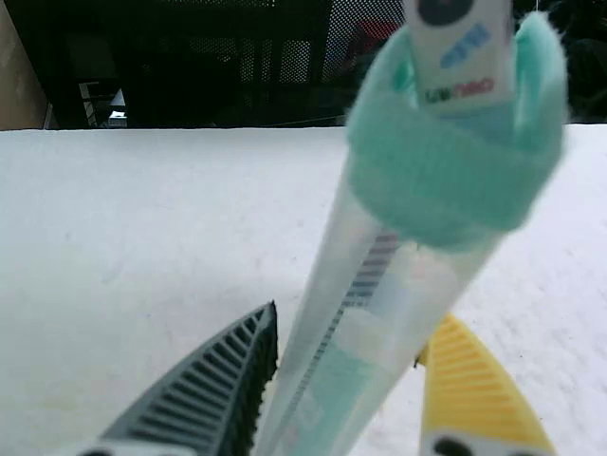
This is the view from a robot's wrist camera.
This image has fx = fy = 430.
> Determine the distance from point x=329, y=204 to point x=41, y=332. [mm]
247 millimeters
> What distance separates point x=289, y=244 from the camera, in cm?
35.5 centimeters
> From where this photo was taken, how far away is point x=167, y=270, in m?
0.319 meters
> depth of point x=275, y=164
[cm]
44.4 centimeters
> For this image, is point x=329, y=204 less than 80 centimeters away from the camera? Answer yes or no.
Yes
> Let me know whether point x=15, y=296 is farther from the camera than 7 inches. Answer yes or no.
Yes
